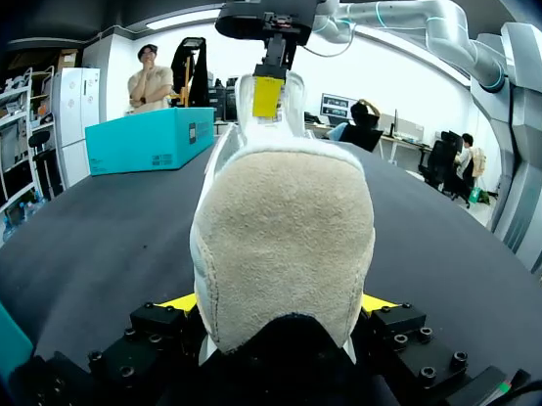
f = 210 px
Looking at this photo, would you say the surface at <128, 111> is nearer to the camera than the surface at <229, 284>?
no
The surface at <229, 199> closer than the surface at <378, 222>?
yes
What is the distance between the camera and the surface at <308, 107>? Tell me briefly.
The surface at <308, 107> sits 2.86 m from the camera.
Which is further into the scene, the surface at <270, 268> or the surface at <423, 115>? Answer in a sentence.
Ranking the surface at <270, 268> and the surface at <423, 115> by depth, the farther comes out as the surface at <423, 115>.
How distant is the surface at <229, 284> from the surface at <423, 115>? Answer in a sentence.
The surface at <423, 115> and the surface at <229, 284> are 4.30 m apart.
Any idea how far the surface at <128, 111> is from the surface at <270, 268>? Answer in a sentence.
The segment joining the surface at <128, 111> and the surface at <270, 268> has a length of 3.96 m.
